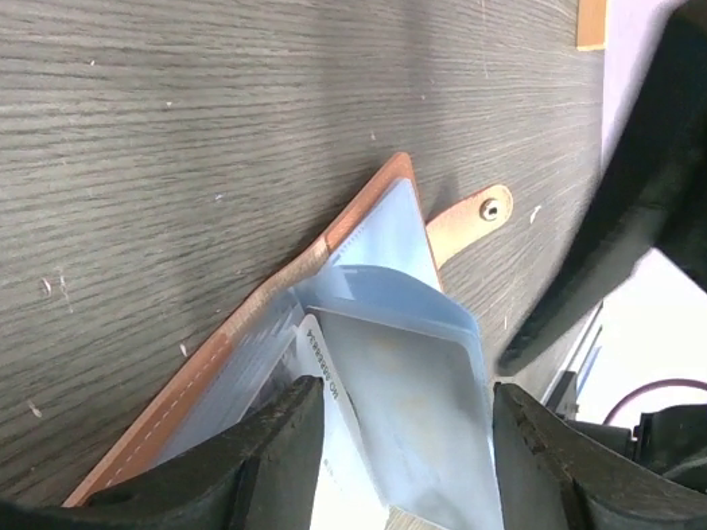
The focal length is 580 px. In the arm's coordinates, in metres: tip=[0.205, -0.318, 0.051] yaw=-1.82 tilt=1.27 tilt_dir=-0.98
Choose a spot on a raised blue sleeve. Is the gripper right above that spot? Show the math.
Raised blue sleeve: at (383, 284)
Where the gripper would land: (404, 392)
Error right in the image ≈ 0.009 m (measured in the arm's xy plane; from this camera angle, the point appears left of the landing spot)
Error up in the image ≈ 0.027 m
Image right, in the arm's axes = (cos(yaw), sin(yaw)) = (cos(-1.82), sin(-1.82)) = (-0.247, -0.969)
Image up, in the arm's axes = (-sin(yaw), cos(yaw)) = (0.969, -0.247)
Move = error right * image right + error up * image up = 0.009 * (-0.247, -0.969) + 0.027 * (0.969, -0.247) = (0.024, -0.015) m
Goal = tip + move = (0.205, -0.318) + (0.024, -0.015) = (0.229, -0.333) m
Length of the move = sqrt(0.024^2 + (-0.015)^2) = 0.028 m
Lined up (within 0.02 m)? 0.028 >= 0.02, so no
